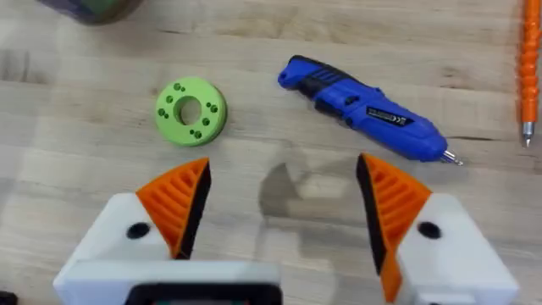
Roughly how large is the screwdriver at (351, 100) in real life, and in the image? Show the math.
Real size ≈ 22.9 cm
Edge pixels: (286, 66), (457, 157)
Apparent size = sqrt((457 - 286)^2 + (157 - 66)^2) = 194 px
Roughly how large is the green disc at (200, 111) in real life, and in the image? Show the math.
Real size ≈ 9.2 cm
Edge pixels: (155, 111), (226, 111)
Apparent size = 226 - 155 = 71 px
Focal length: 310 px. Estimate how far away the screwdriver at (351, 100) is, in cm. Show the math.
Distance from the camera = focal length * real size / apparent size = 310 * 22.9 / 194 = 36.6 cm
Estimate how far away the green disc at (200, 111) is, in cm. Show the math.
Distance from the camera = focal length * real size / apparent size = 310 * 9.2 / 71 = 40.2 cm
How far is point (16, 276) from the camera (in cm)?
42.1
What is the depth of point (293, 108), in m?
0.394
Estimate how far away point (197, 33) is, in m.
0.418
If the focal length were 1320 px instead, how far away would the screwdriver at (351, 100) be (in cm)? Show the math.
Distance from the camera = focal length * real size / apparent size = 1320 * 22.9 / 194 = 155.8 cm
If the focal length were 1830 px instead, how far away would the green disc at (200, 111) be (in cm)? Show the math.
Distance from the camera = focal length * real size / apparent size = 1830 * 9.2 / 71 = 237.1 cm
